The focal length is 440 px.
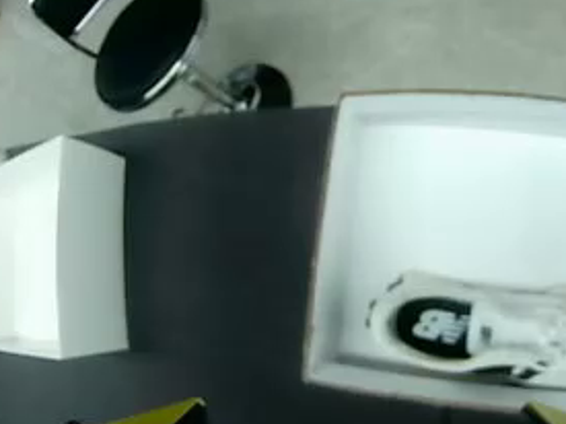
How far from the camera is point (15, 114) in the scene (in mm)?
2269

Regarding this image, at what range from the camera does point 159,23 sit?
1.02 m

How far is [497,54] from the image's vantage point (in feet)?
3.83

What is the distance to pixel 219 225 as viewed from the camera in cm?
58.6

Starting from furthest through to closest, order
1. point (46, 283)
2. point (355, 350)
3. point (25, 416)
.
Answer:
1. point (25, 416)
2. point (46, 283)
3. point (355, 350)

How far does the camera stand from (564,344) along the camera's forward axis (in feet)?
1.04

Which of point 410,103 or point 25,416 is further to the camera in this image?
point 25,416

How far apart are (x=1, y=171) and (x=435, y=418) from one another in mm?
771

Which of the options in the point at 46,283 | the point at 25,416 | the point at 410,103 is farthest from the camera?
the point at 25,416

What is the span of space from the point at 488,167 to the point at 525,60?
3.087ft

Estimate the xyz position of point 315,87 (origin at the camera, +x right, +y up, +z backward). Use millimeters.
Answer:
(100, 418, -1417)

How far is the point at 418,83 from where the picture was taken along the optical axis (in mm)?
1265

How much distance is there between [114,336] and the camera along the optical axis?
0.62 m

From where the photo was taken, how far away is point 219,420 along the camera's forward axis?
1.796 feet

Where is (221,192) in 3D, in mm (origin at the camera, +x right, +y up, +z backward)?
(-85, 27, -593)

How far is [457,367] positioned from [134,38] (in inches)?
42.49

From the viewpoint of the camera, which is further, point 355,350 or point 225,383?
point 225,383

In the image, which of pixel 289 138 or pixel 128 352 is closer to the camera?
pixel 289 138

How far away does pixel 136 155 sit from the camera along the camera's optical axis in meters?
0.68

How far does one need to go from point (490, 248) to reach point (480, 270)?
0.03 metres

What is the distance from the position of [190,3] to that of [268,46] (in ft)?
1.90

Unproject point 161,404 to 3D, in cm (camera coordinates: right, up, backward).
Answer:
(-19.3, -28.1, -59.3)

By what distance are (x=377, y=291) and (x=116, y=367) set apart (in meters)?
0.45
